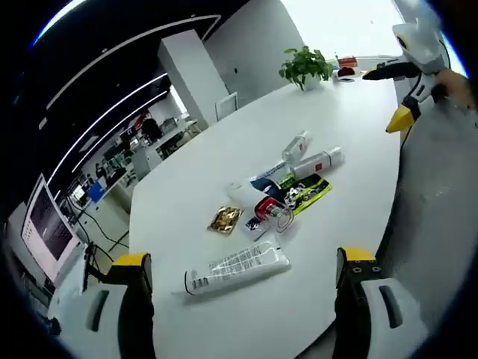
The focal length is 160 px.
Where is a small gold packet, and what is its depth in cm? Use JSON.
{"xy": [225, 220], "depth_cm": 31.1}
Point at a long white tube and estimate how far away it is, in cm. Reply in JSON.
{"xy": [237, 267], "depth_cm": 19.5}
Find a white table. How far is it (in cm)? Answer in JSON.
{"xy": [223, 149], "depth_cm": 62.7}
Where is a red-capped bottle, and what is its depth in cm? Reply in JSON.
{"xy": [270, 209], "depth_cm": 24.3}
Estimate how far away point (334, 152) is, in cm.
28.0
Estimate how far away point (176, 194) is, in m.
0.502
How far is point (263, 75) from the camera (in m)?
2.611
